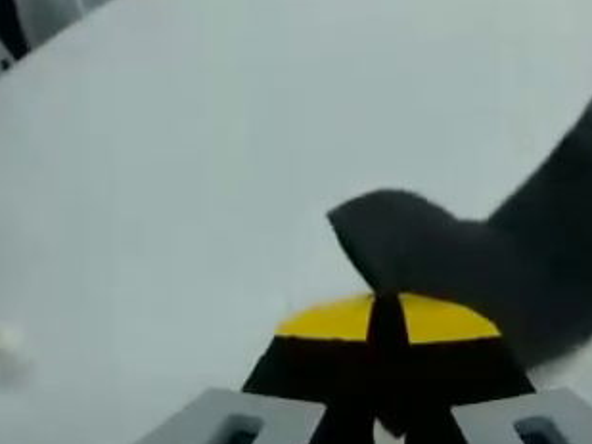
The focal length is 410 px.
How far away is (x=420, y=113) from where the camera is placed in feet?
1.202

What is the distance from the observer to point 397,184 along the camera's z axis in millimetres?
343

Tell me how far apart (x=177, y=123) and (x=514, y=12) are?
44.2cm

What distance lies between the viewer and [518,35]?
0.363 meters

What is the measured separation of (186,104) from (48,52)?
687 mm

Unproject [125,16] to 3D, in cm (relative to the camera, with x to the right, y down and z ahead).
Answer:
(-40.1, -41.8, 76.3)

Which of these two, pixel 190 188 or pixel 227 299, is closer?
pixel 227 299

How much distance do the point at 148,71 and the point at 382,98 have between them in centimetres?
39.8

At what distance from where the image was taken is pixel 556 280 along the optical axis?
0.251 metres

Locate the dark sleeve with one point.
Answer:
[520, 249]

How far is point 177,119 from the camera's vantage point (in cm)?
50.0

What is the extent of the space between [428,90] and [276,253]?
217mm

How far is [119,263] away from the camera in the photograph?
0.423m

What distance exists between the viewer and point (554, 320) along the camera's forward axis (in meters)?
0.238

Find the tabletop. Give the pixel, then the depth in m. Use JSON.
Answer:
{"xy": [250, 58], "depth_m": 0.507}

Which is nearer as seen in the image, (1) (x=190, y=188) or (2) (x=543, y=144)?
(2) (x=543, y=144)

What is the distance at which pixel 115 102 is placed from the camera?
1.922ft

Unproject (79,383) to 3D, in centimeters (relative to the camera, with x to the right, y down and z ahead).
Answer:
(-23.8, 18.6, 37.1)

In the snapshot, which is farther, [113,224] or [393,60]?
[113,224]
